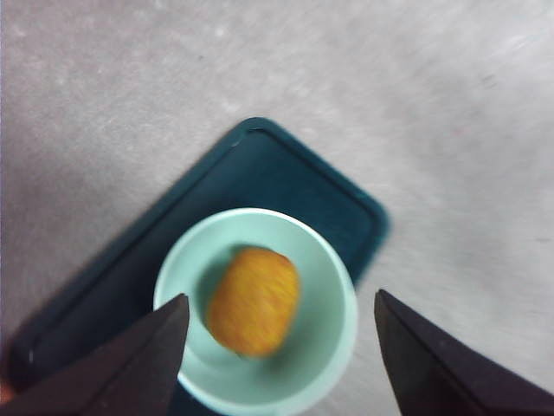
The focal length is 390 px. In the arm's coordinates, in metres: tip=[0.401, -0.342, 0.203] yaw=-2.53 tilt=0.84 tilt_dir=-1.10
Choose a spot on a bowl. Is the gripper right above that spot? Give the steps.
Bowl: pixel (324, 333)
Going straight down, the gripper lands at: (250, 358)
Gap right in the image ≈ 0.049 m
Gap up in the image ≈ 0.016 m
Image right, in the arm's axes = (cos(yaw), sin(yaw)) = (cos(-2.53), sin(-2.53)) = (-0.819, -0.574)
Image up, in the arm's axes = (-sin(yaw), cos(yaw)) = (0.574, -0.819)
Move = gap right × image right + gap up × image up = 0.049 × (-0.819, -0.574) + 0.016 × (0.574, -0.819) = (-0.031, -0.041) m
Target = tip + move = (0.401, -0.342) + (-0.031, -0.041) = (0.370, -0.383) m
Length of the move = √((-0.031)² + (-0.041)²) = 0.051 m
Lined up (within 0.02 m)? 0.051 ≥ 0.02, so no
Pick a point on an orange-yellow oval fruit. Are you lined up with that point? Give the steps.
Orange-yellow oval fruit: pixel (253, 303)
Going straight down, the gripper lands at: (250, 358)
Gap right in the image ≈ 0.000 m
Gap up in the image ≈ 0.031 m
Image right, in the arm's axes = (cos(yaw), sin(yaw)) = (cos(-2.53), sin(-2.53)) = (-0.819, -0.574)
Image up, in the arm's axes = (-sin(yaw), cos(yaw)) = (0.574, -0.819)
Move = gap right × image right + gap up × image up = 0.000 × (-0.819, -0.574) + 0.031 × (0.574, -0.819) = (0.018, -0.025) m
Target = tip + move = (0.401, -0.342) + (0.018, -0.025) = (0.419, -0.367) m
Length of the move = √(0.018² + (-0.025)²) = 0.031 m
Lined up (within 0.02 m)? 0.031 ≥ 0.02, so no
